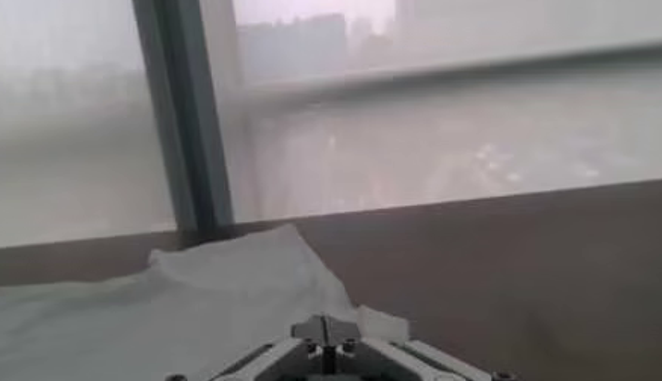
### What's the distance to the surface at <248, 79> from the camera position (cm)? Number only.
76

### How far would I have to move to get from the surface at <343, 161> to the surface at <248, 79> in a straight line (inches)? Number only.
8

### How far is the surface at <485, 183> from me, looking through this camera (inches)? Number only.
32

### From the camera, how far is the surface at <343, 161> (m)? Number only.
0.80

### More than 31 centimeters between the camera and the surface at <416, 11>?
yep

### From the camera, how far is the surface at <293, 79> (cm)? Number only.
76

